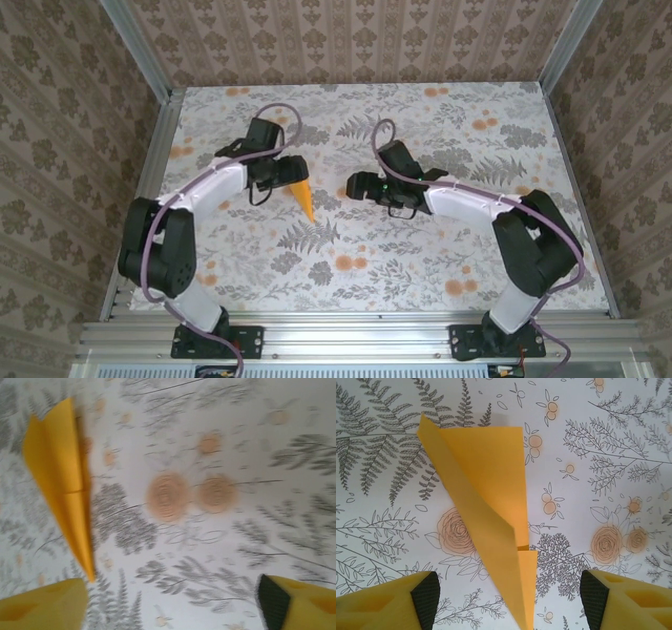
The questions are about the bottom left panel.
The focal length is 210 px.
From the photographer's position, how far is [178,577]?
17.1cm

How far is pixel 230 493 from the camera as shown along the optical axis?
151mm

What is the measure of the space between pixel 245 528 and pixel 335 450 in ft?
0.228

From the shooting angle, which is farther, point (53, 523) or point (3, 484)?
point (3, 484)

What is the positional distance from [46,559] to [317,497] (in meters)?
0.289

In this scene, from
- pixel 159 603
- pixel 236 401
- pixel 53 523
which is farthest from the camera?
pixel 53 523

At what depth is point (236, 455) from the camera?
0.490 ft

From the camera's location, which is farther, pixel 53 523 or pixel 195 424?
pixel 53 523

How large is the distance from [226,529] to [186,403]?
10.4cm

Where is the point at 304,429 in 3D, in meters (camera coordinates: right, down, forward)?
(0.084, -0.046, 0.128)

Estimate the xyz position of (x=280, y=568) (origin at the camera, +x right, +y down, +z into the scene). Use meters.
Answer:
(0.071, 0.041, 0.134)

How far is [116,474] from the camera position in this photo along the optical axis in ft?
0.680

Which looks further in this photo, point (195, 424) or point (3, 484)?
point (3, 484)

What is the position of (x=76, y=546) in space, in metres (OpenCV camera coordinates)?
(-0.094, 0.044, 0.220)

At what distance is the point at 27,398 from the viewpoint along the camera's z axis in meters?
0.296

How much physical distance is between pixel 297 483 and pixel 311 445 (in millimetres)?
24

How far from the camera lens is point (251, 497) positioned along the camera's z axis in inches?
5.65

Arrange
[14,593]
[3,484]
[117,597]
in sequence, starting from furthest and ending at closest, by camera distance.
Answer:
[3,484]
[14,593]
[117,597]

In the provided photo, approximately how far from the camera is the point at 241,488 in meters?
0.147

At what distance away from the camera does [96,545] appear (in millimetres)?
219

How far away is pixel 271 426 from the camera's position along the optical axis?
0.138 metres

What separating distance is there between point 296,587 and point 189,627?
11.5cm

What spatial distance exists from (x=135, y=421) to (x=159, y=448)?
0.038m
